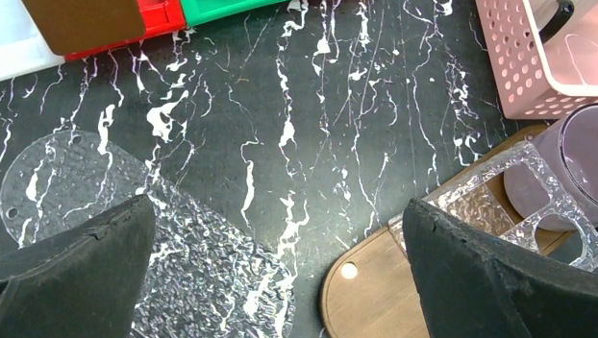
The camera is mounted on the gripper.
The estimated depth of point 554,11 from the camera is 394 mm.
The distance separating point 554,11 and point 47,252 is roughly 457 mm.
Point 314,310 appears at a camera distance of 365 mm.
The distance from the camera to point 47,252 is 90 mm.
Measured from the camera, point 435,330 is 122 mm away.
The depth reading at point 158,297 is 354 mm.
